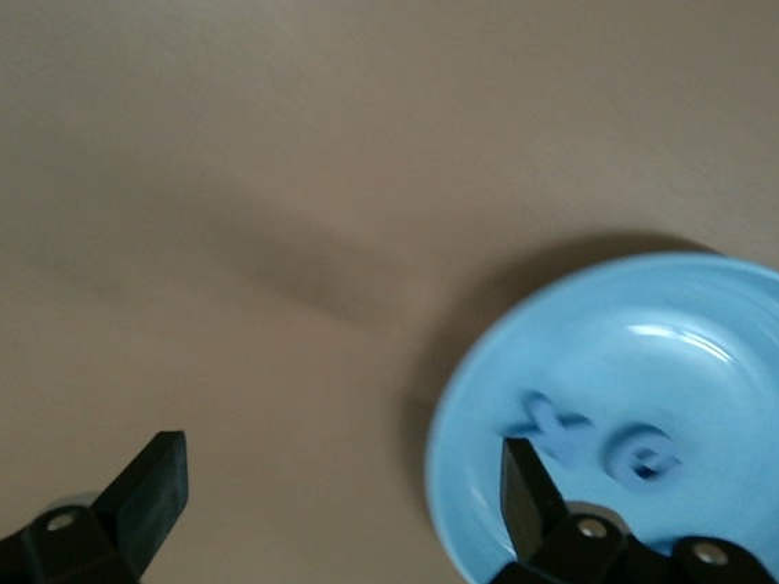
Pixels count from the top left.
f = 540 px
**For alignment with the blue plate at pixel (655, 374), what lateral step should the arm take?
a: right 13.6 centimeters
b: left 13.6 centimeters**
a

**How far must the end effector move forward until its tips are level with the blue plate?
a: 13.0 centimeters
b: 7.9 centimeters
c: 21.4 centimeters**
b

